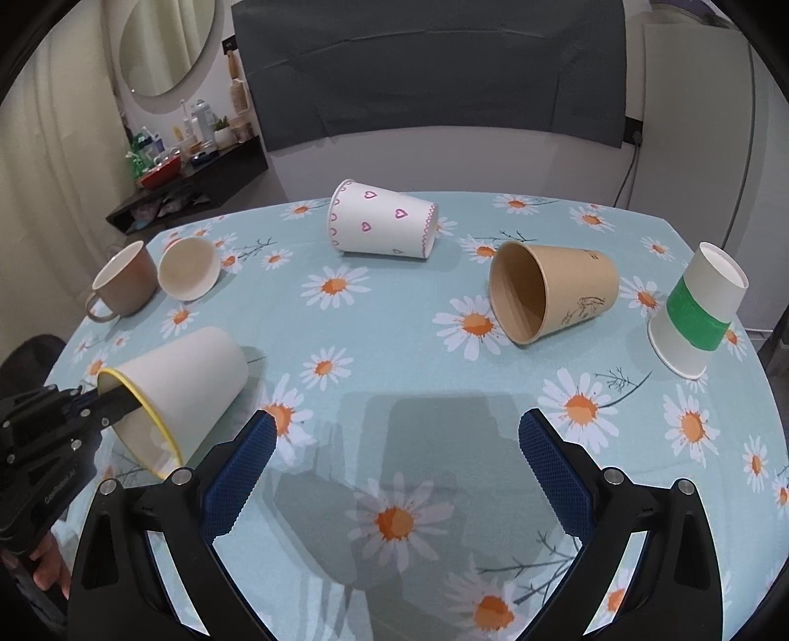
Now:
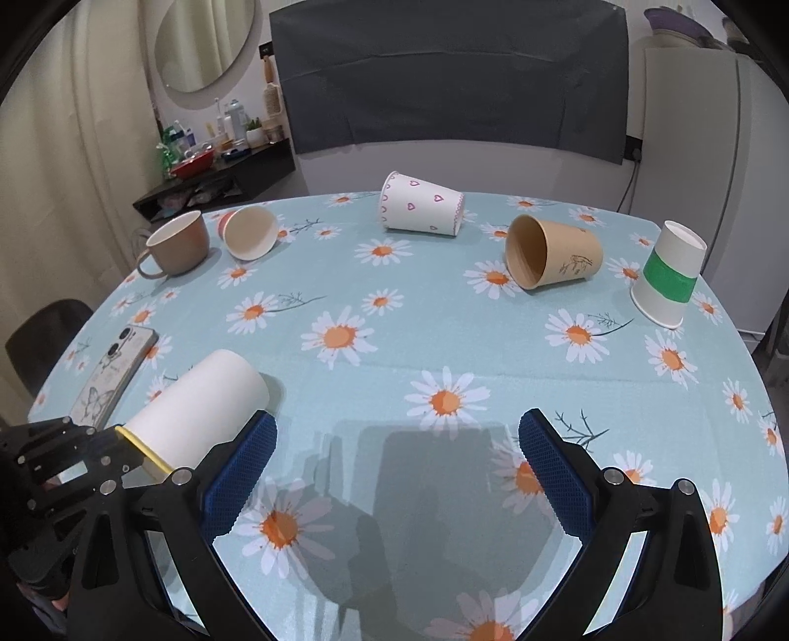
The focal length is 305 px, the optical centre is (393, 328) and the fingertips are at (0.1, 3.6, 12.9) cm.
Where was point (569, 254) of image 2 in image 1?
[576, 297]
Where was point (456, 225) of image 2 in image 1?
[426, 245]
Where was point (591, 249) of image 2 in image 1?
[604, 283]
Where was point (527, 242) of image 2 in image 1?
[520, 273]
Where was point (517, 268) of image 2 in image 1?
[506, 311]
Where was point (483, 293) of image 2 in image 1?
[457, 350]
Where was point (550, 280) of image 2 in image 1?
[548, 331]
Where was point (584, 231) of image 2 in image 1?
[595, 257]
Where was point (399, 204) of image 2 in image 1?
[351, 225]
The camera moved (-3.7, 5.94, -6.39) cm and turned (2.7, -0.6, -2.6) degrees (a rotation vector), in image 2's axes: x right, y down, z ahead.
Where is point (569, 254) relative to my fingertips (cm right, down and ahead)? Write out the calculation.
In image 1: (576, 297)
Lens distortion: too large to triangulate
Estimated depth ≈ 23.1 cm
Right of the camera ≈ 15.6 cm
Down from the camera ≈ -6.5 cm
From the fingertips = (right, down, depth) - fingertips = (15.6, -6.5, 23.1) - (0.1, 3.6, 12.9) = (15.5, -10.1, 10.2) cm
Between the fingers? no
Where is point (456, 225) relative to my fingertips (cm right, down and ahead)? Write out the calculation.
In image 1: (426, 245)
Lens distortion: too large to triangulate
Estimated depth ≈ 33.1 cm
Right of the camera ≈ 7.3 cm
Down from the camera ≈ -11.9 cm
From the fingertips = (right, down, depth) - fingertips = (7.3, -11.9, 33.1) - (0.1, 3.6, 12.9) = (7.2, -15.5, 20.2) cm
Between the fingers? no
